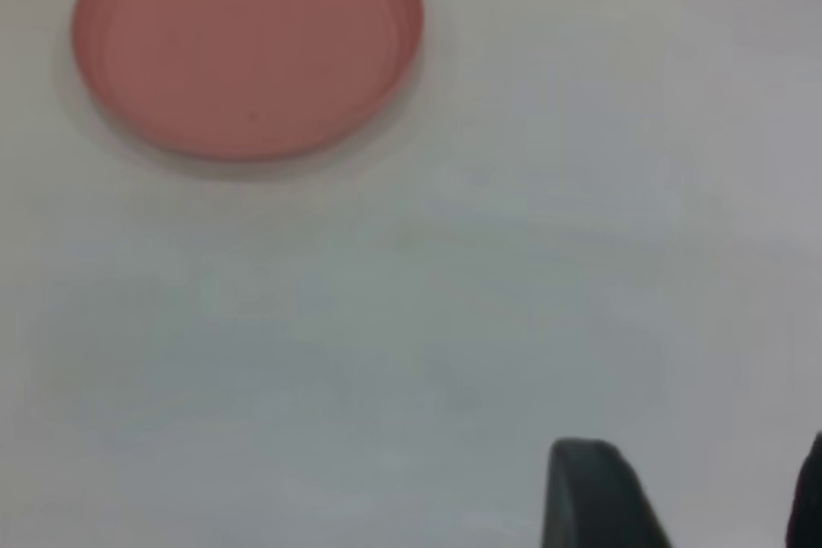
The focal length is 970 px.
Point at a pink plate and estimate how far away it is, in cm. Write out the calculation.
Pixel: (245, 28)
Endpoints: (72, 28), (422, 28)
Span in pixels = 422 − 72 = 350 px
Physical span ≈ 20.3 cm
Distance = focal length × physical span ÷ span in pixels = 970 × 20.3 ÷ 350 = 56.3 cm
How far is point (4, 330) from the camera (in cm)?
48.8
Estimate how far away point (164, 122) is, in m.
0.54
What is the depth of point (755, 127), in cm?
53.3
